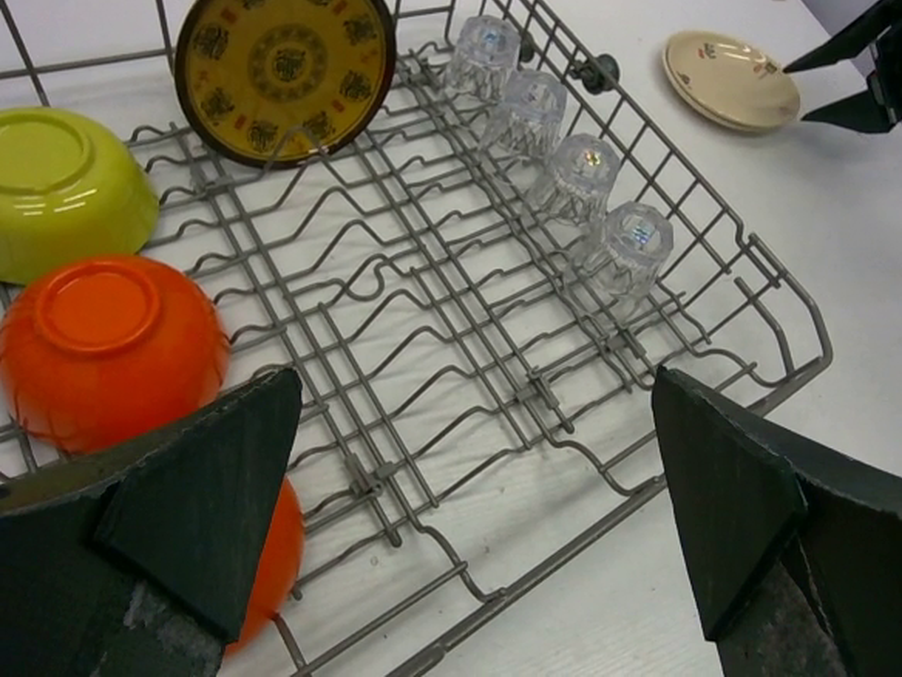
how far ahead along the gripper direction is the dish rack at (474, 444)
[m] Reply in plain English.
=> Ignoring sideways offset, the dish rack at (474, 444) is ahead of the fingertips along the tool axis by 0.108 meters.
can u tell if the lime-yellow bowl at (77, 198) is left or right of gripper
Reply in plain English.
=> The side of the gripper that the lime-yellow bowl at (77, 198) is on is the left.
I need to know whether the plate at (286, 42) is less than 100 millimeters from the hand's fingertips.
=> no
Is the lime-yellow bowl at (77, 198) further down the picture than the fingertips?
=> No.
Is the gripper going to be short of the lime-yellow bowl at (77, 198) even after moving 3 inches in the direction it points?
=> yes
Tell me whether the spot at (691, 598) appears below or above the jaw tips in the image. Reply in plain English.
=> In the image, the spot at (691, 598) is below the jaw tips.
